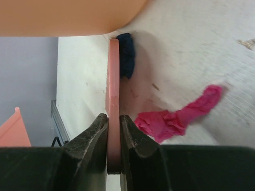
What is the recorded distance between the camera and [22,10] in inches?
4.88

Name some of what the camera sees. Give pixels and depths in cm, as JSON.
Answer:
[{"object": "pink brush handle", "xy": [113, 79], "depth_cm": 15.2}]

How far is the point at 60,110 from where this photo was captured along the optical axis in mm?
576

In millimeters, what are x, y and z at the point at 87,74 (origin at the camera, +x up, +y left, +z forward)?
(42, 82, 345)

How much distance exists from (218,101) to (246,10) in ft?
0.21

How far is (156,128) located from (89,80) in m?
0.20

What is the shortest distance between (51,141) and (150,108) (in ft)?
2.35

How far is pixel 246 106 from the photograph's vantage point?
0.12 m

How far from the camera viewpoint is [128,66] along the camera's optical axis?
217 millimetres

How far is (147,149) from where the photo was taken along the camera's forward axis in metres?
0.07

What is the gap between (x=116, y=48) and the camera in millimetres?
167

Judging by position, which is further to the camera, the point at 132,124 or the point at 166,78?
the point at 166,78

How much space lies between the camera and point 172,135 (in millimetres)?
172

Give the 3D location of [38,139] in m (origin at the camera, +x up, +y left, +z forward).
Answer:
(-0.192, 0.388, 0.729)

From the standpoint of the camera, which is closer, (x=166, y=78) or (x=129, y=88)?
(x=166, y=78)

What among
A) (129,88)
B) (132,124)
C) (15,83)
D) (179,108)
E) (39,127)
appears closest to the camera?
(132,124)

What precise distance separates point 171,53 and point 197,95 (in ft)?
0.15

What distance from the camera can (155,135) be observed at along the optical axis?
0.17 meters
